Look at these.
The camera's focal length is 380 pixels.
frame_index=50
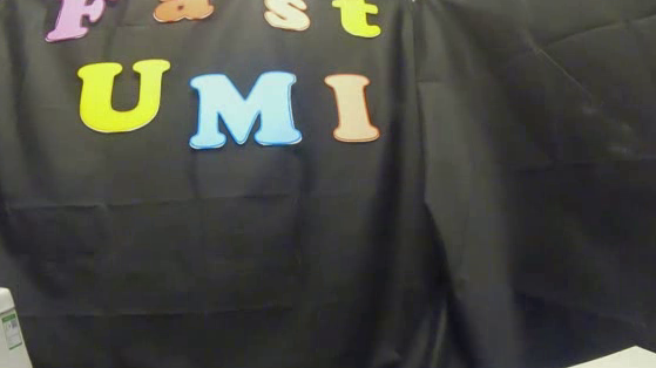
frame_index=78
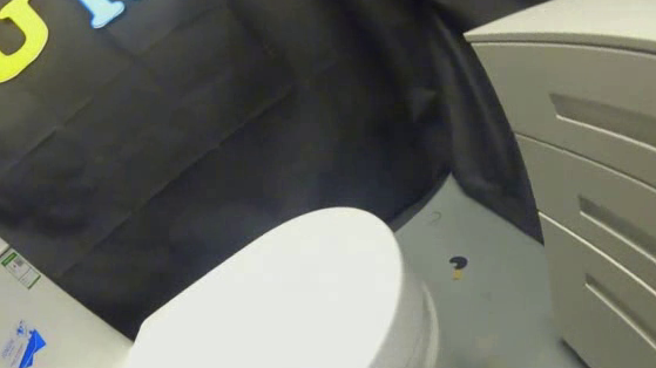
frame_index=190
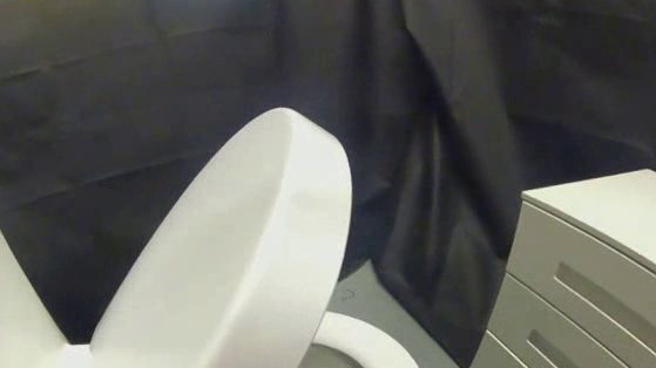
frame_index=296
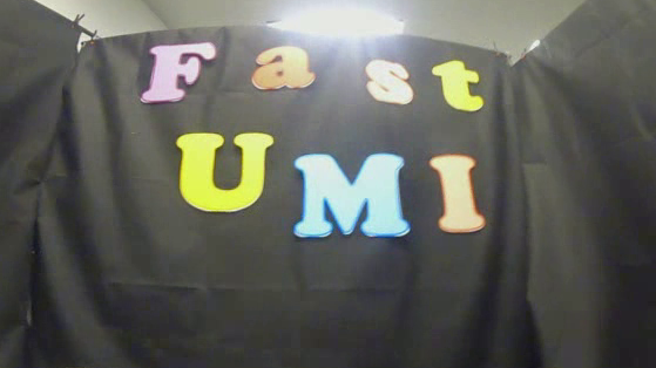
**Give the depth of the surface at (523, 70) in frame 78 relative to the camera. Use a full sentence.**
From the look of it, the surface at (523, 70) in frame 78 is 301 millimetres from the camera.

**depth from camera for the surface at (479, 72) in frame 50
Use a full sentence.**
The surface at (479, 72) in frame 50 appears at a camera distance of 1114 millimetres.

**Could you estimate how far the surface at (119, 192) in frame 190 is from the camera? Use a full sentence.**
The surface at (119, 192) in frame 190 appears at a camera distance of 916 millimetres.

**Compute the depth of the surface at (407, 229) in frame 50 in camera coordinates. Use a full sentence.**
The range from the camera to the surface at (407, 229) in frame 50 is 1251 millimetres.

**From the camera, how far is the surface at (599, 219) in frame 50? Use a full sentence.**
In camera coordinates, the surface at (599, 219) in frame 50 has a depth of 675 millimetres.

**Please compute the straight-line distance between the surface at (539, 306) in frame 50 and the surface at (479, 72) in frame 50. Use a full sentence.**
The Euclidean distance from the surface at (539, 306) in frame 50 to the surface at (479, 72) in frame 50 measures 799 millimetres.

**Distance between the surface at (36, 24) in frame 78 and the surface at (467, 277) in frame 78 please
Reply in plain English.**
Straight-line distance, the surface at (36, 24) in frame 78 to the surface at (467, 277) in frame 78: 1471 millimetres.

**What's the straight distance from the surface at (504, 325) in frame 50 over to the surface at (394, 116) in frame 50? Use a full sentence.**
The estimated distance from the surface at (394, 116) in frame 50 to the surface at (504, 325) in frame 50 is 885 millimetres.

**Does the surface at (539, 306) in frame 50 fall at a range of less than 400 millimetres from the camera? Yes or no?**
No.

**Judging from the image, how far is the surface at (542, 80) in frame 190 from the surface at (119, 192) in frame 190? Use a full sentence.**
A straight line from the surface at (542, 80) in frame 190 to the surface at (119, 192) in frame 190 would be 1150 millimetres long.

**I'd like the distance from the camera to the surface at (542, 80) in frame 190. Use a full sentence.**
The distance between the lens and the surface at (542, 80) in frame 190 is 846 millimetres.

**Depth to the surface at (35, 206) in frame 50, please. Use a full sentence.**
The depth of the surface at (35, 206) in frame 50 is 974 millimetres.

